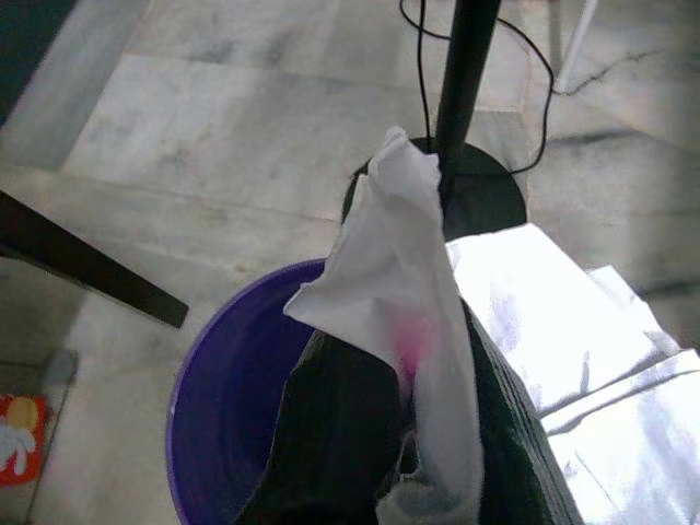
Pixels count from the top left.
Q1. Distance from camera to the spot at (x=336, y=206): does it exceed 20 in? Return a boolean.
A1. True

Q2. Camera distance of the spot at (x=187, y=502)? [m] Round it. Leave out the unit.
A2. 0.32

